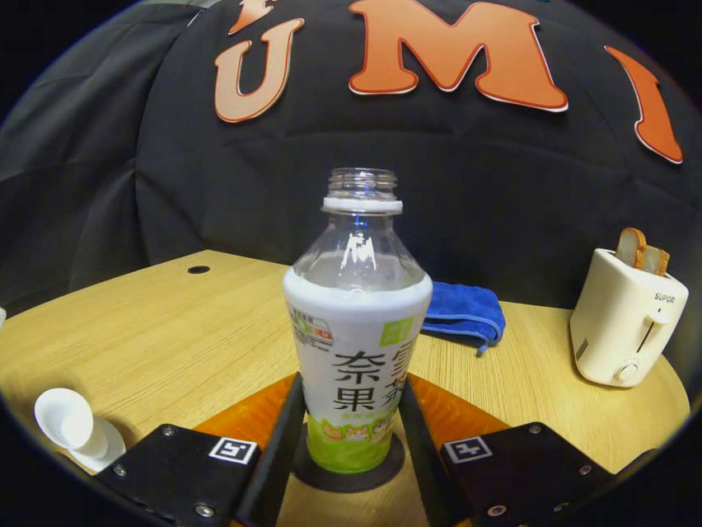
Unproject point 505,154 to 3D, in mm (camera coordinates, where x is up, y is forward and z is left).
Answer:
(180, 306, -225)

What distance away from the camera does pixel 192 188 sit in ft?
1.923

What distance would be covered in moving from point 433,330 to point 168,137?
2.865 feet

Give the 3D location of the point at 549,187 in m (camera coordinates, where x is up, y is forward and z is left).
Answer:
(0.127, 0.293, -0.292)

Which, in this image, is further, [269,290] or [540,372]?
[269,290]

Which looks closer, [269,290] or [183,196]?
[269,290]

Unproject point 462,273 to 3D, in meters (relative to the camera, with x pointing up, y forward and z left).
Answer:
(-0.018, 0.410, -0.185)

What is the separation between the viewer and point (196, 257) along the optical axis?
611mm

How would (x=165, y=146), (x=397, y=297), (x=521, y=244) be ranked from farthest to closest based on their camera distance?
(x=165, y=146), (x=521, y=244), (x=397, y=297)

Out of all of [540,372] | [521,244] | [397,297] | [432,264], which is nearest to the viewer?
[397,297]

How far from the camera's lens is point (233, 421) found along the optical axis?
0.088 m

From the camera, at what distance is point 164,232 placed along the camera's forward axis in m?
0.690

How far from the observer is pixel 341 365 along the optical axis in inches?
3.45

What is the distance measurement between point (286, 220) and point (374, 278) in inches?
17.86

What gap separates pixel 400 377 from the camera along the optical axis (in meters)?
0.101

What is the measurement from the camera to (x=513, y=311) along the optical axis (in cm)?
37.2

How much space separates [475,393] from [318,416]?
19.7 cm

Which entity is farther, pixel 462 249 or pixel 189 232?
pixel 189 232

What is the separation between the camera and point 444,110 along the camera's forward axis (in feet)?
1.038

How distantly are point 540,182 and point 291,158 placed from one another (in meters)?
0.425

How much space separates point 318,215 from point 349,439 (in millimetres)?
425

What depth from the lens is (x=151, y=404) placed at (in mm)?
165

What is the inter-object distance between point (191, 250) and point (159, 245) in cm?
19.7
